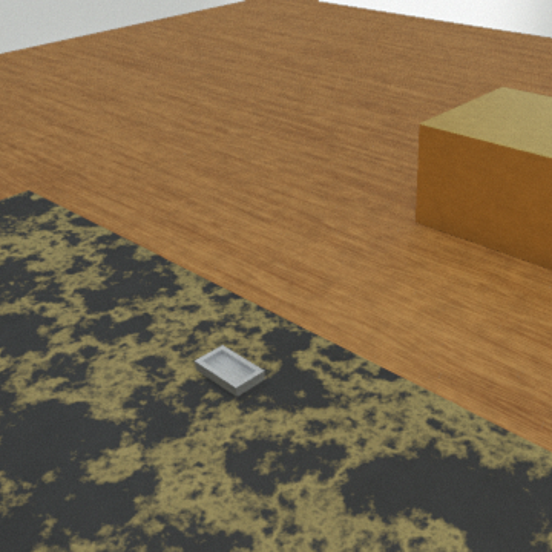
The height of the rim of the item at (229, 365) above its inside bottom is 0.8 centimeters.
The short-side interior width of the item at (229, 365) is 3.6 centimeters.
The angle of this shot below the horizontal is 30°.
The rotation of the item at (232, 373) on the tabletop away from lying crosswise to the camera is 47°.
